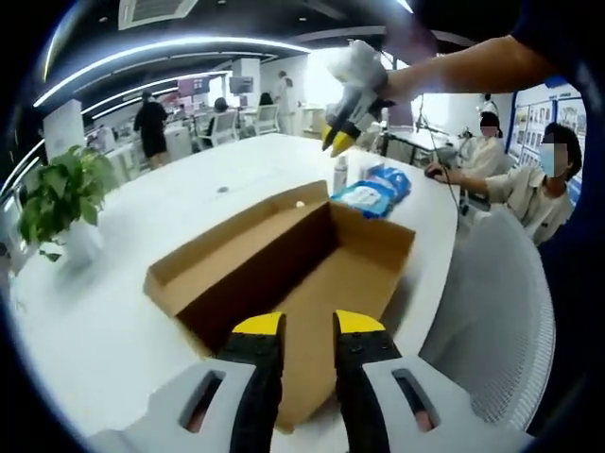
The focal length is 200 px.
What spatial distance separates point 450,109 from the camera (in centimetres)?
282.9

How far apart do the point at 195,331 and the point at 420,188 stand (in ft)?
2.35

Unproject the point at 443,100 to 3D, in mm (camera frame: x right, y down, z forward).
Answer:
(2768, -2576, 2825)

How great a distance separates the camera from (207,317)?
7.49 inches

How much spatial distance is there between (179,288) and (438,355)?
0.37m

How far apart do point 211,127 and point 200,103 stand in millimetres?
1009

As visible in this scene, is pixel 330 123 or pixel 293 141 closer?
pixel 330 123

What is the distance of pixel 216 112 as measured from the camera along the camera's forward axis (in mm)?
2150

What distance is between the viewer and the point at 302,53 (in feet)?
13.45

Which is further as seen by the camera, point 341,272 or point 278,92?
point 278,92

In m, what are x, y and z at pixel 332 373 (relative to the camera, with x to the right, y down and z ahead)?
(0.026, 0.176, 0.187)

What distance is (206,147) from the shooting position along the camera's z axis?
7.935 ft

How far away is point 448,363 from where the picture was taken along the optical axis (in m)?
0.17

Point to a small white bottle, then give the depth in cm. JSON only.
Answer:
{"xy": [339, 175], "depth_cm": 47.9}

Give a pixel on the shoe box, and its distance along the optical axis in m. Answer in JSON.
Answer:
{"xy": [284, 273], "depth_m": 0.289}

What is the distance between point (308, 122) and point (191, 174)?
4.56m

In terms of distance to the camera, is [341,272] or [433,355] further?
[341,272]

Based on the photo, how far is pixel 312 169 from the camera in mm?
695

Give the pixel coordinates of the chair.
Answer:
(492, 310)

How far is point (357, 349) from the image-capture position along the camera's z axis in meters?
0.07
